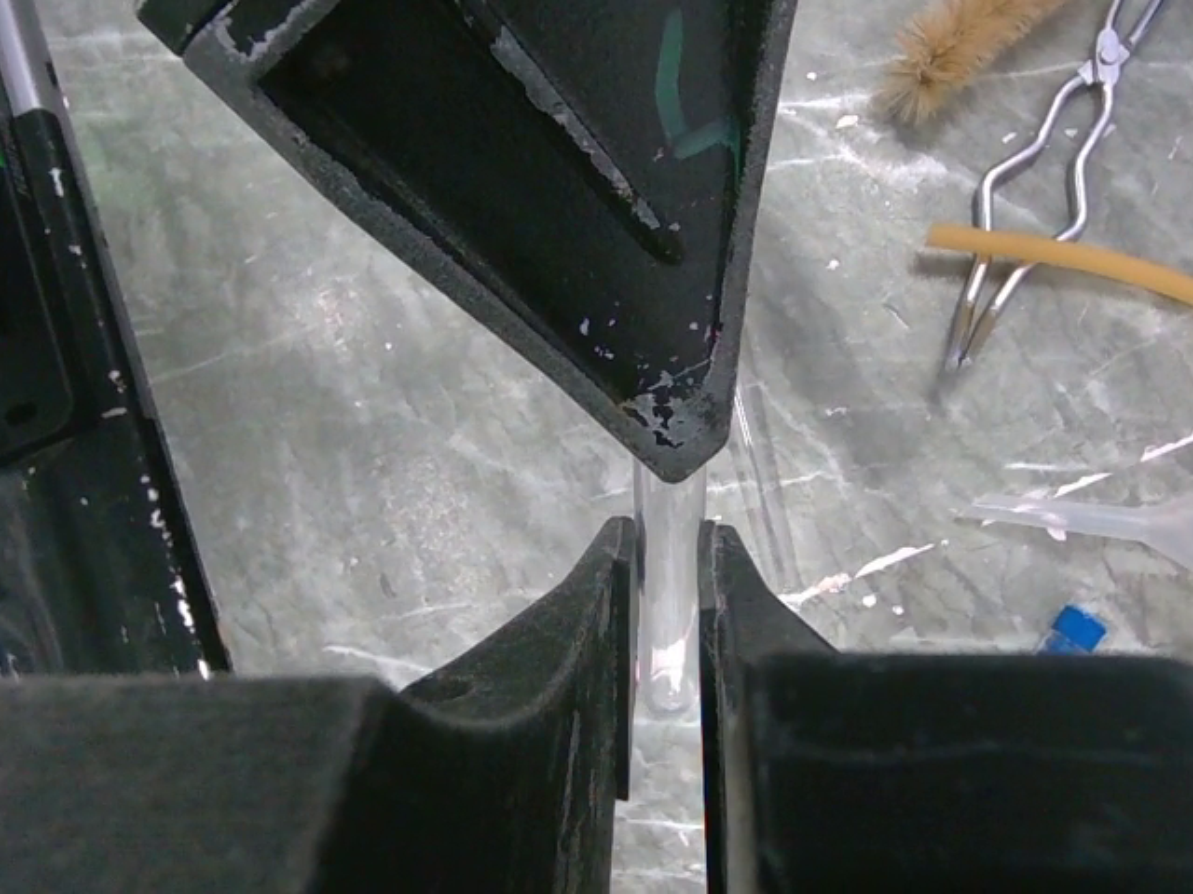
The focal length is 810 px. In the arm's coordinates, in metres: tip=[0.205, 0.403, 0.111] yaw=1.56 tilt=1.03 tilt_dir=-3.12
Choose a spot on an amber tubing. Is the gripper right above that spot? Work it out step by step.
Amber tubing: at (1037, 250)
Going straight down, the gripper lands at: (709, 555)
Offset right in the image ≈ 0.101 m
Offset up in the image ≈ 0.091 m
Image right, in the arm's axes = (cos(yaw), sin(yaw)) = (cos(1.56), sin(1.56)) = (0.011, 1.000)
Image up, in the arm's axes = (-sin(yaw), cos(yaw)) = (-1.000, 0.011)
Move = offset right · image right + offset up · image up = 0.101 · (0.011, 1.000) + 0.091 · (-1.000, 0.011) = (-0.090, 0.102) m
Target = tip + move = (0.205, 0.403) + (-0.090, 0.102) = (0.115, 0.505) m
Distance to move = √((-0.090)² + 0.102²) = 0.136 m
Lined up (within 0.02 m)? 0.136 ≥ 0.02, so no
